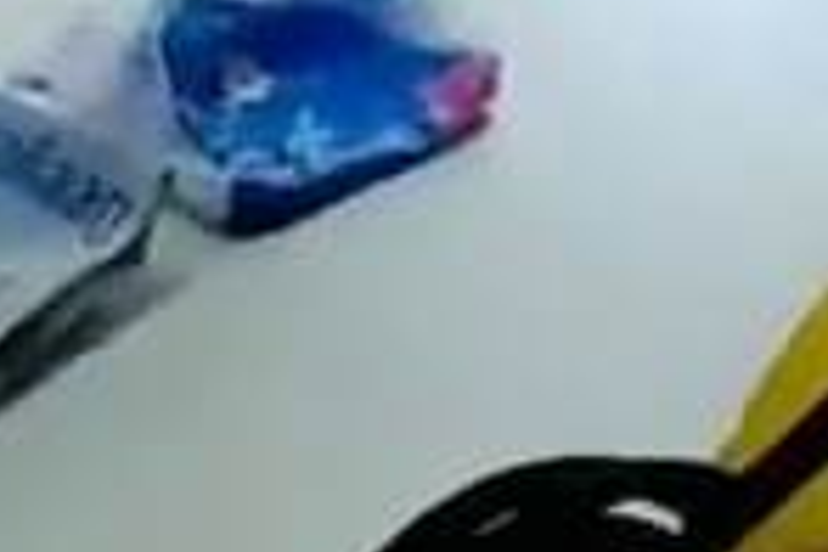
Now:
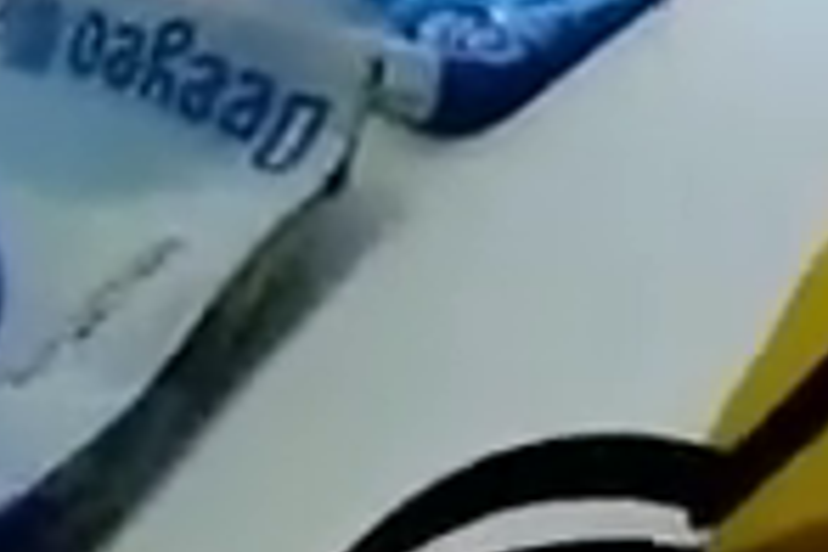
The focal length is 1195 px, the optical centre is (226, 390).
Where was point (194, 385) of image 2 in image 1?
[11, 370]
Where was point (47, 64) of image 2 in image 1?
out of view
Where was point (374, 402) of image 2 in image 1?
[135, 397]
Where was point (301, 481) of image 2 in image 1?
[73, 438]
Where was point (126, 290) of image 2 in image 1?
out of view
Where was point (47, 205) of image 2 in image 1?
out of view
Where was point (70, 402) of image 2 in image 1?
out of view
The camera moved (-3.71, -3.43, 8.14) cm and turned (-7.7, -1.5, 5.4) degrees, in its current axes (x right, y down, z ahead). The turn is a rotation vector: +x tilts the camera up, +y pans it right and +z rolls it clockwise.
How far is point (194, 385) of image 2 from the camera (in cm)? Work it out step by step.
Same point in image 1: (11, 370)
Lens distortion: small
With the camera's turn undone = (11, 370) rotated by (7.7, 1.5, -5.4) degrees = (33, 228)
Parallax in x = 33 - 194 = -161 px
Pixels from centre = 33 - 226 = -193 px
Depth = (focal length * move right - pixels from centre * move ahead) / parallax = (1195 * (-3.71) - (-193) * 8.14) / (-161) = (-4433.45 - (-1571.02)) / (-161) = -2862.43 / (-161) = 17.8 cm
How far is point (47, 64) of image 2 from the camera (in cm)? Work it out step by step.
Same point in image 1: out of view, so can't triangulate
Estimated depth ~ 21.9 cm
